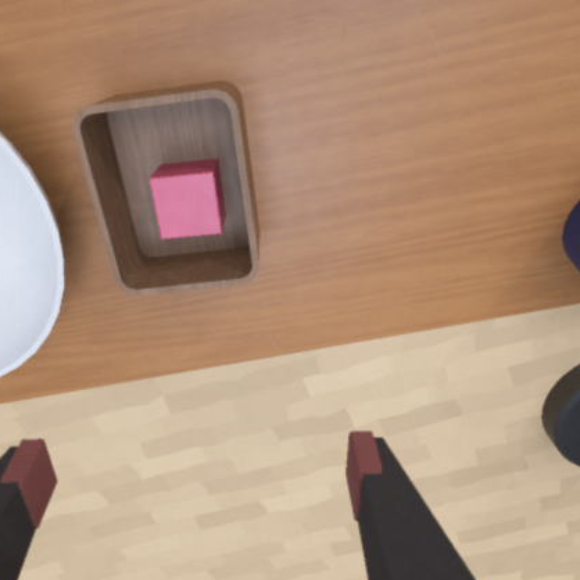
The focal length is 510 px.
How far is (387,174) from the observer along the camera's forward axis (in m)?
0.287

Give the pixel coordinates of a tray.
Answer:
[126,190]

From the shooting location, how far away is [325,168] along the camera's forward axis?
0.931 ft

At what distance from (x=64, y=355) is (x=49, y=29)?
194 millimetres

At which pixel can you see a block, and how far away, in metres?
(189, 199), 0.252 metres

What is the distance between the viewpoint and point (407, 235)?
0.303 metres

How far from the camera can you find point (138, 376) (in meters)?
0.340

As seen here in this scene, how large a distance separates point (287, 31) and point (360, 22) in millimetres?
35

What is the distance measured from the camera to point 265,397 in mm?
353

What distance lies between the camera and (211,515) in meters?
0.403

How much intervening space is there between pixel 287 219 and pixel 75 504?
287 millimetres

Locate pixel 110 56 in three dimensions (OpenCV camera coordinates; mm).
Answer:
(-90, -117, 254)

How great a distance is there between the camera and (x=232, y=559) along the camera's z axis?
428mm

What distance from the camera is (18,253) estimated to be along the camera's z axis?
0.291m

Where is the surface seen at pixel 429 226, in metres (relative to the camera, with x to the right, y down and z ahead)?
(0.080, -0.036, 0.302)
